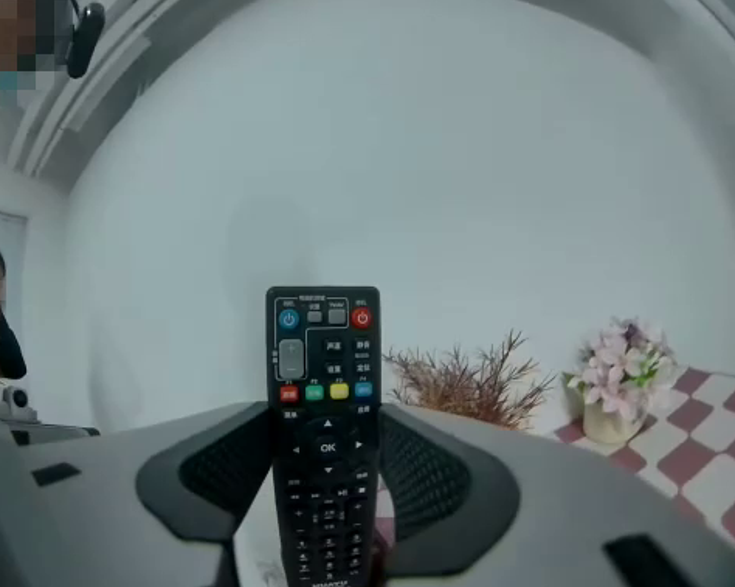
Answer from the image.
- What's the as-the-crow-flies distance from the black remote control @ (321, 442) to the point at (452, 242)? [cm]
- About 42 centimeters.
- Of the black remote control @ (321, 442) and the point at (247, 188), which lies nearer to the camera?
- the black remote control @ (321, 442)
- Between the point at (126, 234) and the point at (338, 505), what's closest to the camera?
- Looks like the point at (338, 505).
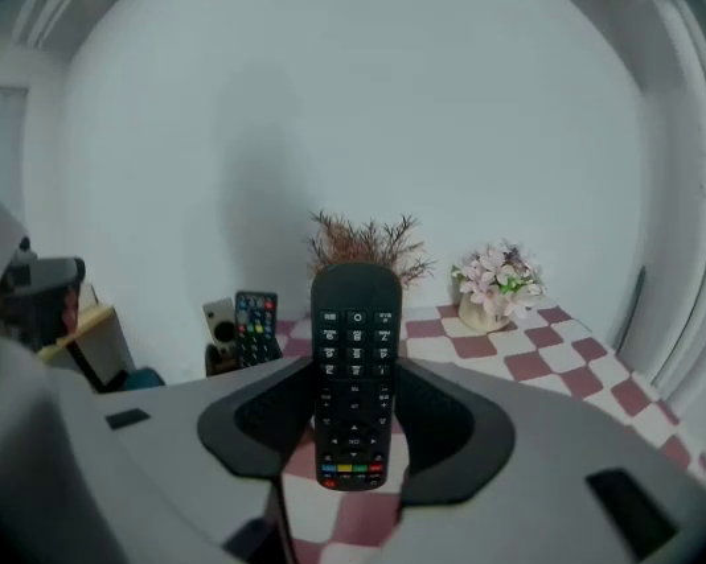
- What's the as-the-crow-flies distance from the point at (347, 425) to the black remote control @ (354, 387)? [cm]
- About 3 centimeters.
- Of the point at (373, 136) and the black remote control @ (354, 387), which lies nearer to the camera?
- the black remote control @ (354, 387)
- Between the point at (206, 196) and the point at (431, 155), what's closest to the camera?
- Looks like the point at (431, 155).
